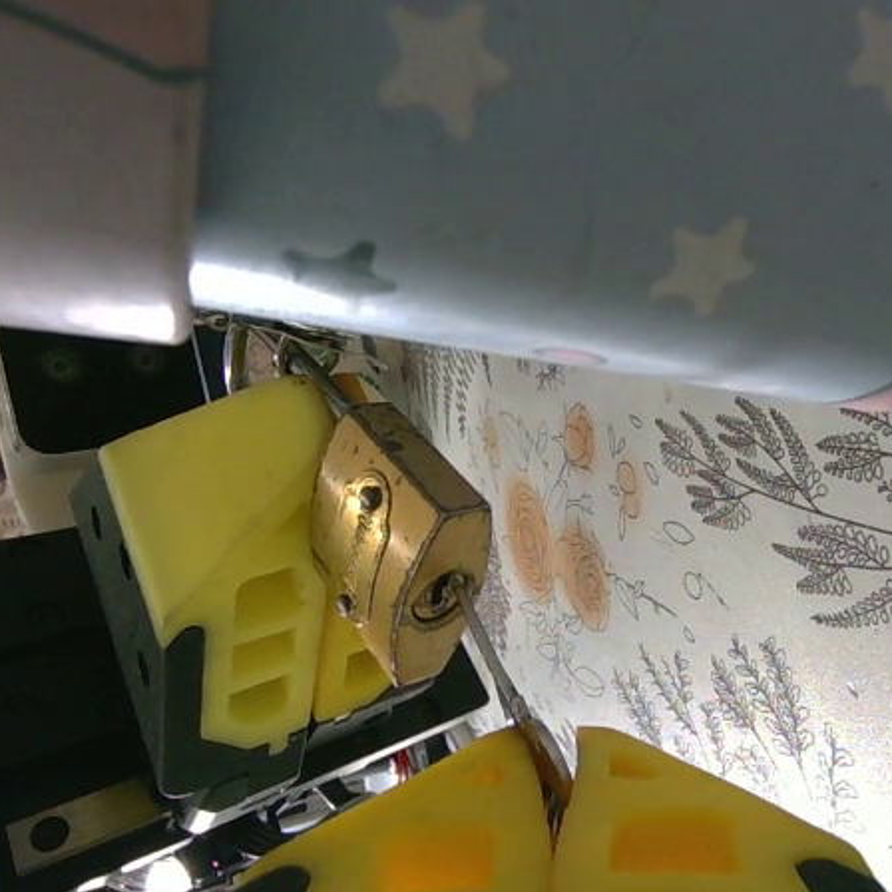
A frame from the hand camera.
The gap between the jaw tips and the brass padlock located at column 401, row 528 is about 1.4 inches.
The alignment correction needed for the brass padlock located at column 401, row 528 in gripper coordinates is 0.7 inches left and 1.0 inches up.
